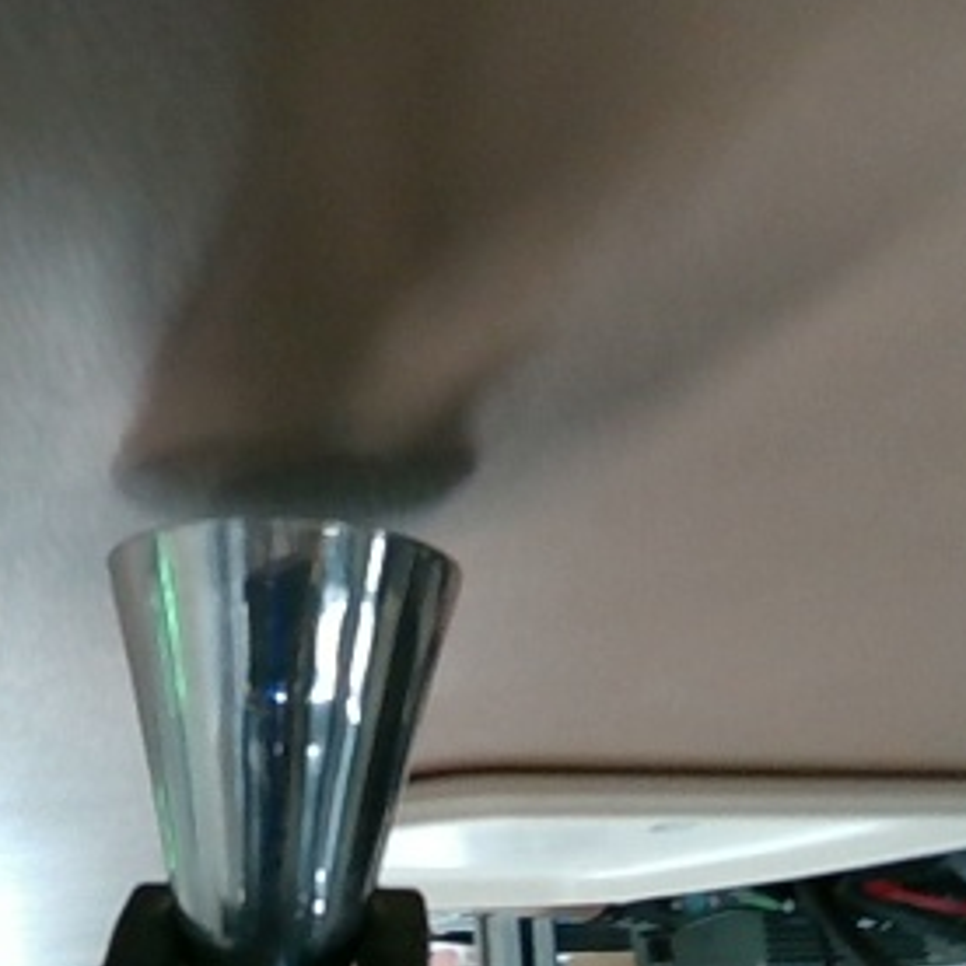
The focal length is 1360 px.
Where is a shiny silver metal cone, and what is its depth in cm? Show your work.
Pixel: (281, 631)
Edge pixels: (274, 519), (354, 935)
Apparent size = sqrt((354 - 274)^2 + (935 - 519)^2) = 424 px
Physical size ≈ 4.5 cm
Distance = focal length * physical size / apparent size = 1360 * 4.5 / 424 = 14.4 cm
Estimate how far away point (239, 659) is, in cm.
14.0
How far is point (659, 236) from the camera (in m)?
0.110
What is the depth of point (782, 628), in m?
0.231
